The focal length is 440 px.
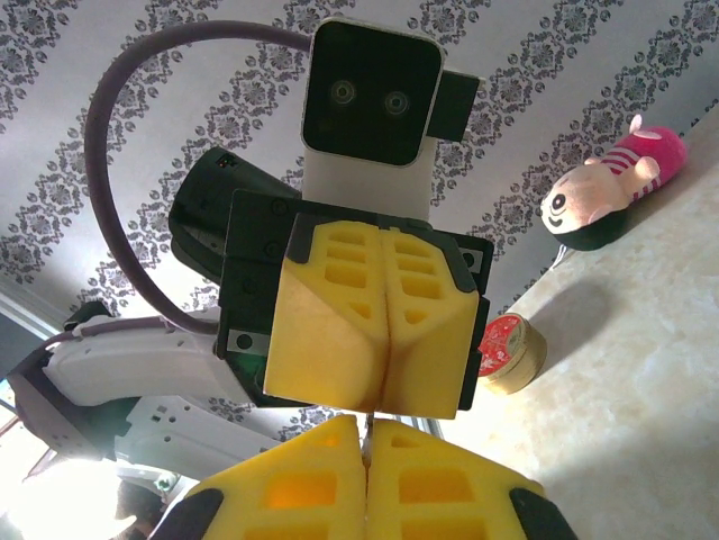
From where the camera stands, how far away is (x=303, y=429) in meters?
0.774

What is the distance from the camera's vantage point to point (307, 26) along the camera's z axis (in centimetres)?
58.5

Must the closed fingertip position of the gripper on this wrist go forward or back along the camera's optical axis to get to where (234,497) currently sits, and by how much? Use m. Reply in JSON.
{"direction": "back", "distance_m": 0.032}

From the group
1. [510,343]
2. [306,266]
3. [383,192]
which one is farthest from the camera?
[510,343]

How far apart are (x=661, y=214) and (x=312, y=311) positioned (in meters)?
0.567

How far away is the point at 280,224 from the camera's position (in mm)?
158

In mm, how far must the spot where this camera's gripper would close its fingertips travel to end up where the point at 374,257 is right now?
49

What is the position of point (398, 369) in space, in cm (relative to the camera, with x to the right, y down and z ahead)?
(0.8, 1.9, 8.7)

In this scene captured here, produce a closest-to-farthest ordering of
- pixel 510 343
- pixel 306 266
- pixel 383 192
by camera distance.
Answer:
1. pixel 306 266
2. pixel 383 192
3. pixel 510 343

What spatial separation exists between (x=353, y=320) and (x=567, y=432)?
0.419 metres

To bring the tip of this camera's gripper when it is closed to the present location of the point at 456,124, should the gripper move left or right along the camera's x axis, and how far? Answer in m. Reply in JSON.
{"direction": "right", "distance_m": 0.033}

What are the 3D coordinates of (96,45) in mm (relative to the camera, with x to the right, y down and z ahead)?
(-351, -305, 581)

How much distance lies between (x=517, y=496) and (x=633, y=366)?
1.415 feet

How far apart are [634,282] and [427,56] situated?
17.62 inches

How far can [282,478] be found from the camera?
2.79 inches

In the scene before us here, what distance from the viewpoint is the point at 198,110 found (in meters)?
0.611

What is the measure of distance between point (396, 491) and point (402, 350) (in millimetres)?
29

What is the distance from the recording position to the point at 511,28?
59.6cm

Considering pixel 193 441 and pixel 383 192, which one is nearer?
pixel 383 192

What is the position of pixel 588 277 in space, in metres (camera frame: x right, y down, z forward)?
(0.287, 0.003, 0.553)

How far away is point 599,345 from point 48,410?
521 millimetres

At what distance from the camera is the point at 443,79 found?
14.8 cm

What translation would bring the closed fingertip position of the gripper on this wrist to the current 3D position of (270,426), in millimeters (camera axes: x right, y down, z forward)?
(-157, 230, 677)

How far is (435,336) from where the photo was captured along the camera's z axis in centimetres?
9.5

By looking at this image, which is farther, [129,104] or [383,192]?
[129,104]

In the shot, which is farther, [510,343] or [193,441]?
[510,343]

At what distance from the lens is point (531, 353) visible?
0.516 meters
